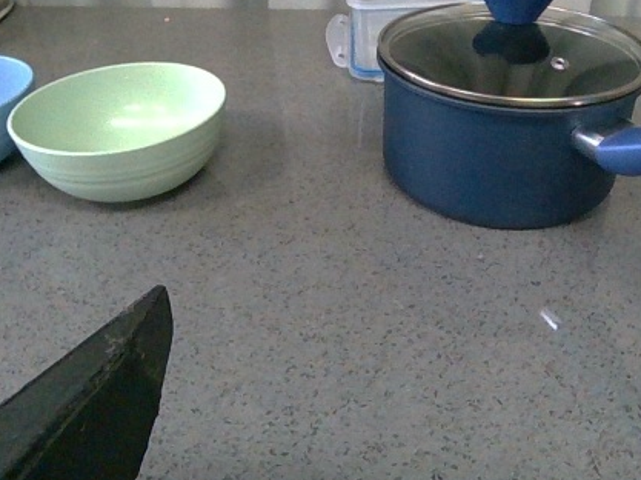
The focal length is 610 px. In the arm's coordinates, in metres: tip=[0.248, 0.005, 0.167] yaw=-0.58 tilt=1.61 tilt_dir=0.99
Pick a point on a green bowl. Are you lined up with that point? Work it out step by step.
Green bowl: pixel (123, 131)
Spot straight below the gripper: below the image
Offset right in the image: about -0.191 m
Offset up in the image: about 0.335 m
Image right, in the arm's axes = (cos(yaw), sin(yaw)) = (cos(-0.58), sin(-0.58)) = (0.836, -0.548)
Image up, in the arm's axes = (-sin(yaw), cos(yaw)) = (0.548, 0.836)
Move = offset right * image right + offset up * image up = -0.191 * (0.836, -0.548) + 0.335 * (0.548, 0.836) = (0.024, 0.385) m
Goal = tip + move = (0.248, 0.005) + (0.024, 0.385) = (0.272, 0.390) m
Distance to move = sqrt(0.024^2 + 0.385^2) = 0.386 m
Lined up (within 0.02 m)? 0.386 >= 0.02, so no
